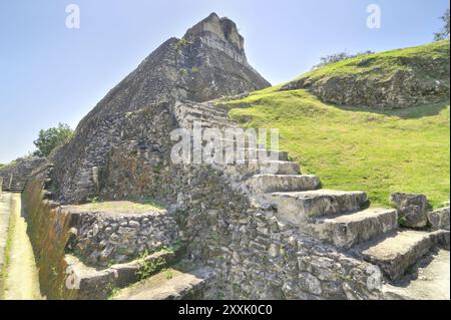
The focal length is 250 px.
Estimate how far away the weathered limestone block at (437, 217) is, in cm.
313.5
